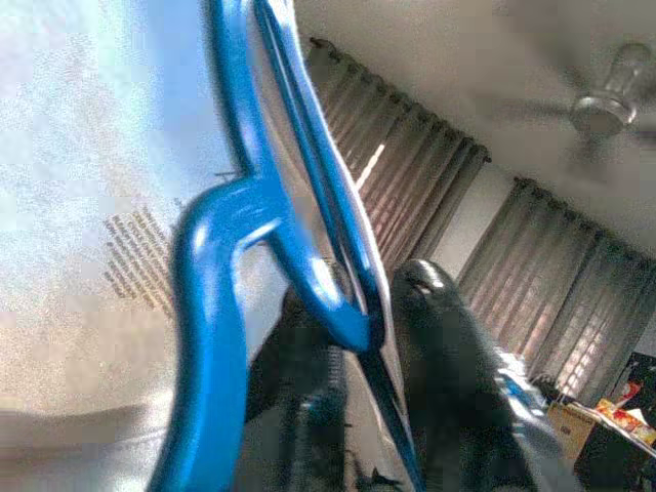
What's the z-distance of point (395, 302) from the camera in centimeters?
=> 8.6 cm
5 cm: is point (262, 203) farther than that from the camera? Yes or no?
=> yes
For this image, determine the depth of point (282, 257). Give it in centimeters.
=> 6.5 cm
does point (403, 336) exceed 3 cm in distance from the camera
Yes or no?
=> yes
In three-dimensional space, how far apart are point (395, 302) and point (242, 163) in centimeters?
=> 4.3 cm
